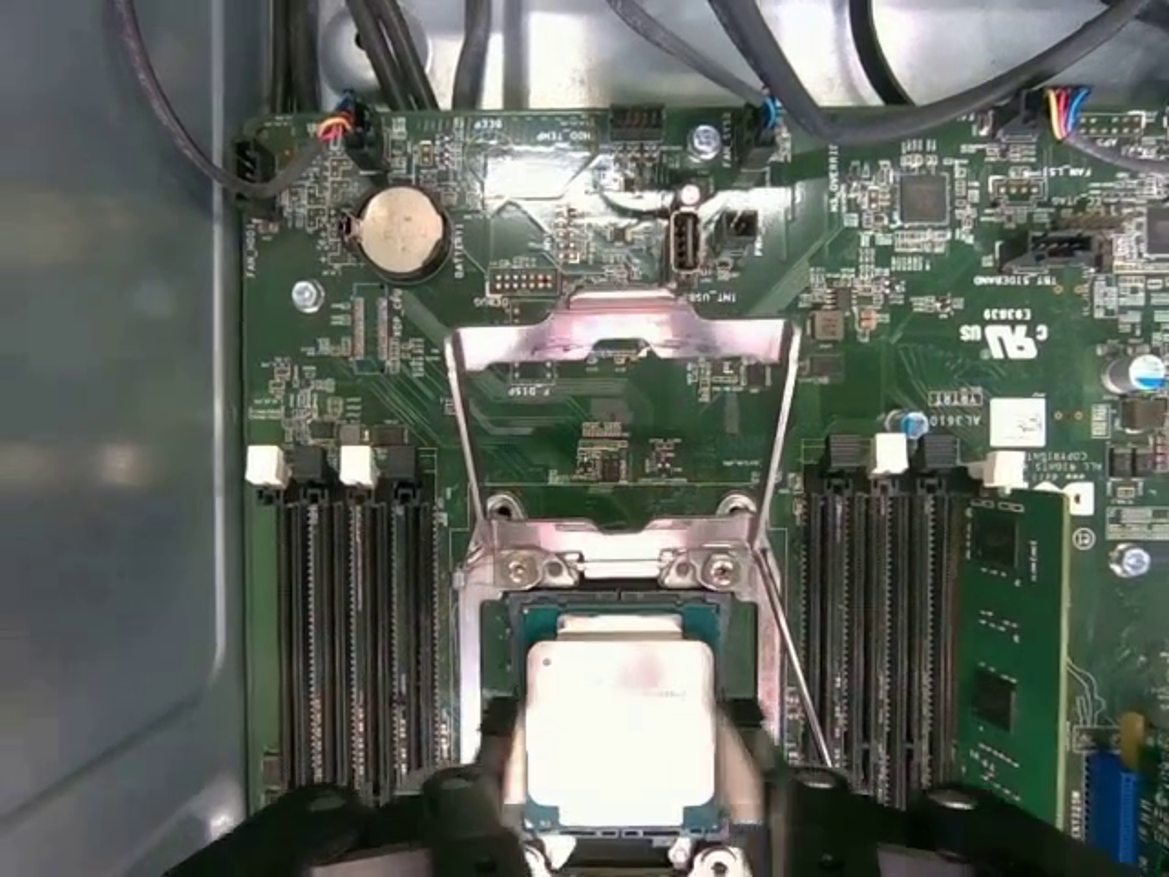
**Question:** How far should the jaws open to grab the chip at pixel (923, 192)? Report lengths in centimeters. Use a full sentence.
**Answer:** Edge to edge, the chip at pixel (923, 192) spans 1.1 cm.

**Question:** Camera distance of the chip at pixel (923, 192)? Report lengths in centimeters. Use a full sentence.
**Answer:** In this image, the depth of the chip at pixel (923, 192) is roughly 17.0 cm.

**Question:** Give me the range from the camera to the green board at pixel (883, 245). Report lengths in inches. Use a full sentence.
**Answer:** The distance between the lens and the green board at pixel (883, 245) is 6.7 in.

